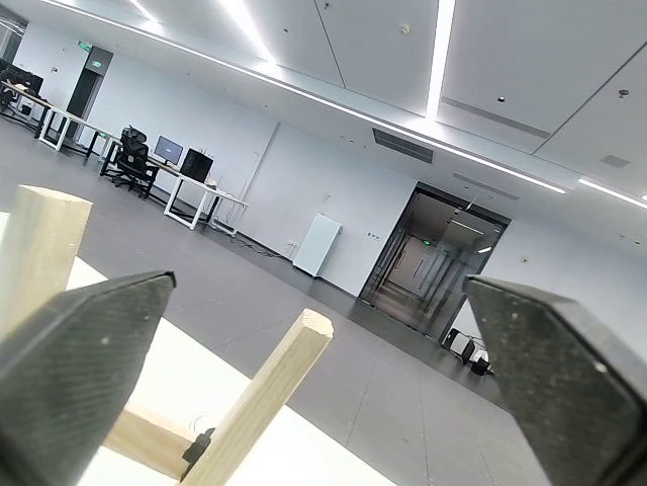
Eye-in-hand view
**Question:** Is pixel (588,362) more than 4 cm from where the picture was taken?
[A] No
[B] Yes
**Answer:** B

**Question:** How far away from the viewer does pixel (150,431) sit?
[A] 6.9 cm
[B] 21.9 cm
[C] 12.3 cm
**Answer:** B

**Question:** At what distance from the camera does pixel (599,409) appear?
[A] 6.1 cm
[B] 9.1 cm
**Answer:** A

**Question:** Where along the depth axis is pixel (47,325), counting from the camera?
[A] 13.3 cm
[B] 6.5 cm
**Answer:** B

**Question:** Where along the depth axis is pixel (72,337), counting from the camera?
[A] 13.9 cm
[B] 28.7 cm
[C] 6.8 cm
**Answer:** C

